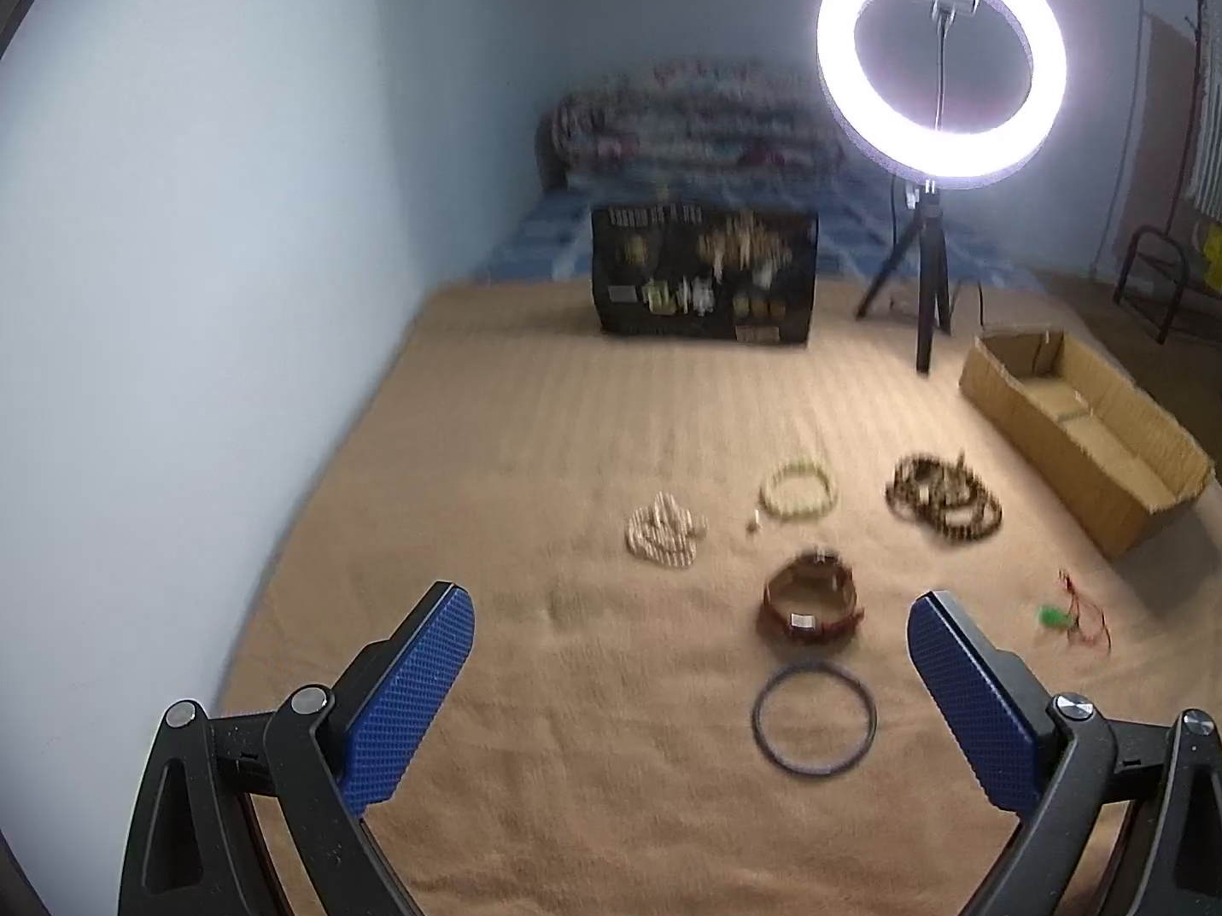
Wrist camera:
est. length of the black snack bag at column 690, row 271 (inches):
9
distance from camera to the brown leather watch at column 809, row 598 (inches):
13
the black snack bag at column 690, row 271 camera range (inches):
21
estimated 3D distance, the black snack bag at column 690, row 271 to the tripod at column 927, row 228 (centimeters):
26
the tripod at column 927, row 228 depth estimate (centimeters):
49
